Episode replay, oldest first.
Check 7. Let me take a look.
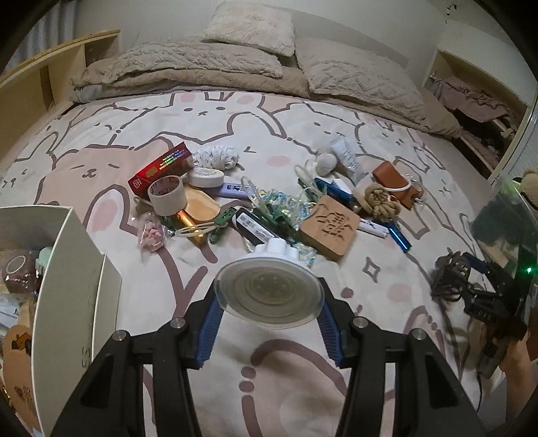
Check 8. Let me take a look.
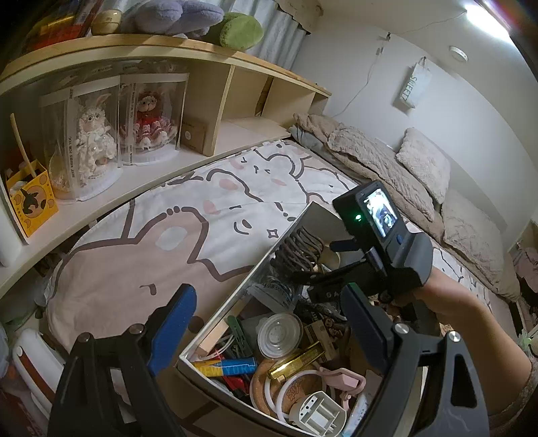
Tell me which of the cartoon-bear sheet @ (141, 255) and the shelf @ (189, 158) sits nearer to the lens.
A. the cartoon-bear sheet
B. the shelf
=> A. the cartoon-bear sheet
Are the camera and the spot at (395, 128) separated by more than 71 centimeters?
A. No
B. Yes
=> B. Yes
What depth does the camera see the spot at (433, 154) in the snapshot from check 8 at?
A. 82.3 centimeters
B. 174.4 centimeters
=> A. 82.3 centimeters
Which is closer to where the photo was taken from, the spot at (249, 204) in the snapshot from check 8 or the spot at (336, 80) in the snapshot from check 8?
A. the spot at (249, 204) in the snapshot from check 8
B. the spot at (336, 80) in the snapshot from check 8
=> A. the spot at (249, 204) in the snapshot from check 8
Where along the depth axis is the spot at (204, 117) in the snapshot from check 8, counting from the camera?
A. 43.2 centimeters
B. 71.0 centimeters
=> A. 43.2 centimeters
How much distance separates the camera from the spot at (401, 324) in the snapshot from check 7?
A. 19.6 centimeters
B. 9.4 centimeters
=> A. 19.6 centimeters
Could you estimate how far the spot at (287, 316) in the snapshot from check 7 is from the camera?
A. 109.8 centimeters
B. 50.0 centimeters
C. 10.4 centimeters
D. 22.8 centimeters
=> C. 10.4 centimeters
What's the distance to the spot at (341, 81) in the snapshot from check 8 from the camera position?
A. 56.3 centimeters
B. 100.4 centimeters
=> B. 100.4 centimeters
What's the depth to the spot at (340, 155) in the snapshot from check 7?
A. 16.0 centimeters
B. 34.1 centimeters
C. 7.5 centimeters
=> B. 34.1 centimeters
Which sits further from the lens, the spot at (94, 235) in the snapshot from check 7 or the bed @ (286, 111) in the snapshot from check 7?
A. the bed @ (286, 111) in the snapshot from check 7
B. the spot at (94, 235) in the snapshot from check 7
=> A. the bed @ (286, 111) in the snapshot from check 7
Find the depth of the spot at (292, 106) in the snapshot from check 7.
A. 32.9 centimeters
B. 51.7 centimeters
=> B. 51.7 centimeters
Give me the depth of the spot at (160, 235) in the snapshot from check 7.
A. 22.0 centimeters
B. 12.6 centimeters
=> A. 22.0 centimeters
